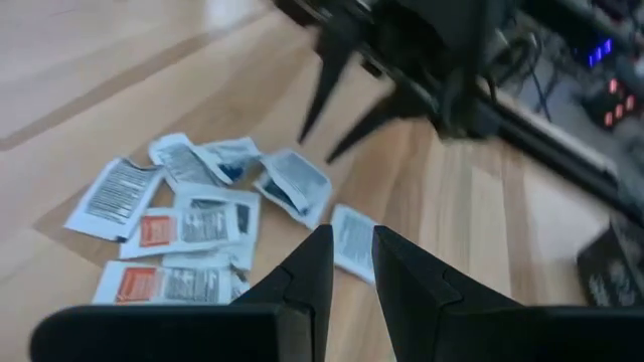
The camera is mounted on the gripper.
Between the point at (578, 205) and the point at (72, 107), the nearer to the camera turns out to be the point at (72, 107).
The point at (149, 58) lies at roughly 270 millimeters from the camera.
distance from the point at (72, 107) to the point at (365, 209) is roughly 220 millimeters
